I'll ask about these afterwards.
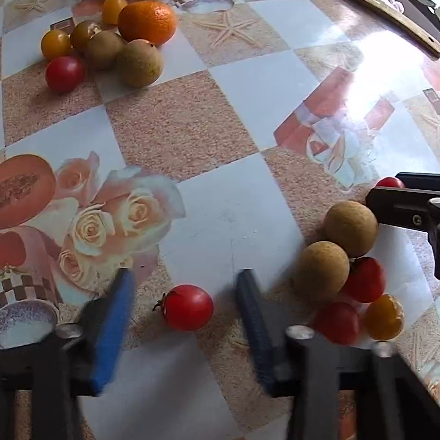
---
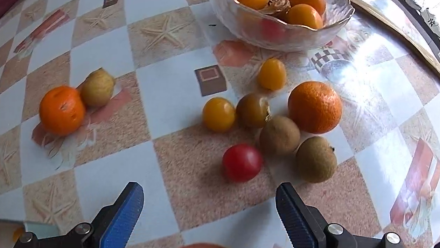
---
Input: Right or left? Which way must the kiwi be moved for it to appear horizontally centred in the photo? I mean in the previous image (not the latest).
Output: right
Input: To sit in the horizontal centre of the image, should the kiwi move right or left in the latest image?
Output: left
